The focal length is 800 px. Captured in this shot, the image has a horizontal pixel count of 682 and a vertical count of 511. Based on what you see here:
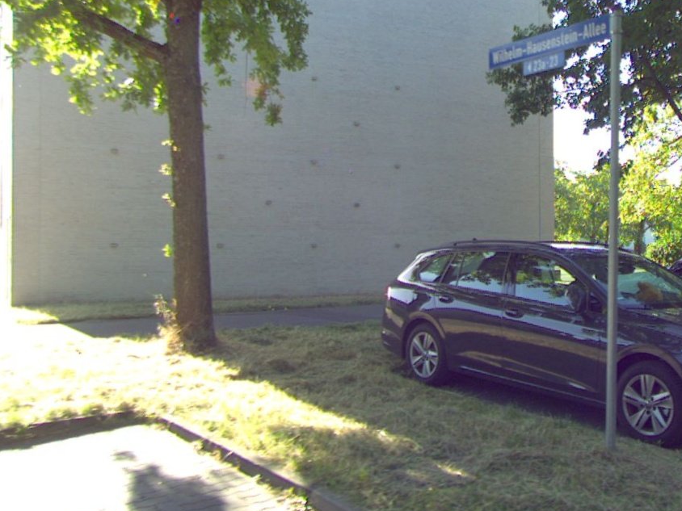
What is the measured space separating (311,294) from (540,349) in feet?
49.6

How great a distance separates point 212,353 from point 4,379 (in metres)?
1.94

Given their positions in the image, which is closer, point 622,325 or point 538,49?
point 538,49

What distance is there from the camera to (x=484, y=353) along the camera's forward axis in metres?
7.35

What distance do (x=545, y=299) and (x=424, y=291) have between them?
1.68 meters

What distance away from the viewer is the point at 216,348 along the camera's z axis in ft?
30.1

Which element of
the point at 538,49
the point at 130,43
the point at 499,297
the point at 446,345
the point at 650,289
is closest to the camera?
the point at 538,49

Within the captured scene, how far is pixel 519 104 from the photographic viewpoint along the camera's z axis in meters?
16.8

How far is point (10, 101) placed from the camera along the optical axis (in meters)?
19.4

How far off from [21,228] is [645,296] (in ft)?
54.3

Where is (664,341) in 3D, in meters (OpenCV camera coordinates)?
(2.41, 0.62, 5.78)

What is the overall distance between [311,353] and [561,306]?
308 cm

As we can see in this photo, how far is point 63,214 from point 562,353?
16.0 m

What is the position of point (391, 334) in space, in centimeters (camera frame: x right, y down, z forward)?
(57, 83, 878)

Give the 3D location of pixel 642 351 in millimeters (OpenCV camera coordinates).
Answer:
(2432, 749, 6248)

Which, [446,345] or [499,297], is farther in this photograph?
[446,345]

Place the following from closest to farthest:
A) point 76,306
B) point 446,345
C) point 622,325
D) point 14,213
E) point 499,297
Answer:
point 622,325 → point 499,297 → point 446,345 → point 76,306 → point 14,213

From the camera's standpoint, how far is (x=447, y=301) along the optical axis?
7.84m

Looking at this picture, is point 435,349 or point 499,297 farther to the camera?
point 435,349

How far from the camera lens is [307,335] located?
10.2m

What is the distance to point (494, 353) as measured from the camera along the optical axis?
723 cm

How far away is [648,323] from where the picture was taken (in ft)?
19.4

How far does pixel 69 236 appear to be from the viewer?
65.8 feet
